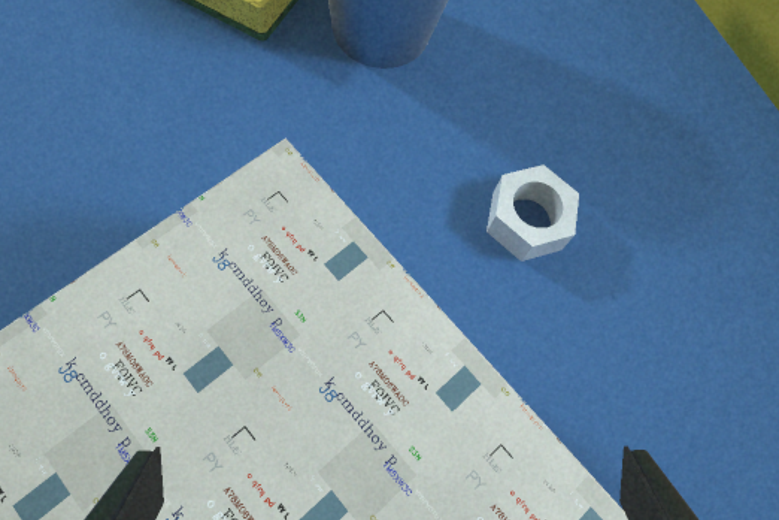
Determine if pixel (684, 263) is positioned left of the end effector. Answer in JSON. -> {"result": false}
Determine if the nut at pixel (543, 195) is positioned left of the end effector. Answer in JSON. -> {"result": false}
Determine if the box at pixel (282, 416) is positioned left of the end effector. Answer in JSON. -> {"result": true}
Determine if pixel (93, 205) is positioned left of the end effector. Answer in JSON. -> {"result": true}
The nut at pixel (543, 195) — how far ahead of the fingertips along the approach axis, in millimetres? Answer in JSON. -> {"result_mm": 231}
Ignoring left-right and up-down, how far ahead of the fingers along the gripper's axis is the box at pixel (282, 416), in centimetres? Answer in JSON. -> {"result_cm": 7.7}
